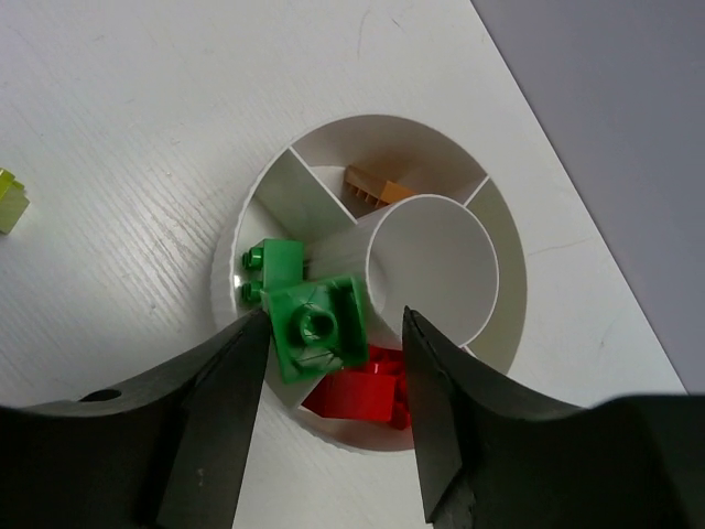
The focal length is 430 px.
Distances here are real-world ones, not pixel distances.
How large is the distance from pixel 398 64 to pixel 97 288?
24.8cm

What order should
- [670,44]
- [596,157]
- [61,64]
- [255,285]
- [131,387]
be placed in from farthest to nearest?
[596,157] → [670,44] → [61,64] → [255,285] → [131,387]

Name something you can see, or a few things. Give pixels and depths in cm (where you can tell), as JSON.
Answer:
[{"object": "white dish", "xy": [501, 265]}, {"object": "green lego", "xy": [314, 320], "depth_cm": 13.2}]

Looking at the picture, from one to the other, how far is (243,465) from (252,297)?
3.43 inches

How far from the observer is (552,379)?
1.150ft

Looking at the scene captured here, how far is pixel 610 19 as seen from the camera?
0.292 metres

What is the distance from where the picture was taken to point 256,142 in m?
0.262

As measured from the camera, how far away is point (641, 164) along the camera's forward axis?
1.092 feet

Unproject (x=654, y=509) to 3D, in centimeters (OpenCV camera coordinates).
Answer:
(2.2, 1.7, 3.1)

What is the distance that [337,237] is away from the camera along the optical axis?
18.9 centimetres

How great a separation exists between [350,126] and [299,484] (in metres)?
0.203

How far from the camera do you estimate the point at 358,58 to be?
300 mm

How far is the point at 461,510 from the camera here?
0.075m

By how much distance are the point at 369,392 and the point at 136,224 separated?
0.502ft

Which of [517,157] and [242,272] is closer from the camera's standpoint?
[242,272]

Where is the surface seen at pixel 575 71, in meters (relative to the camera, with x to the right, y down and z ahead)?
(0.171, -0.153, 0.328)

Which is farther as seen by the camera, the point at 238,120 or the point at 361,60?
the point at 361,60

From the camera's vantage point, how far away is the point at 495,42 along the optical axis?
359mm
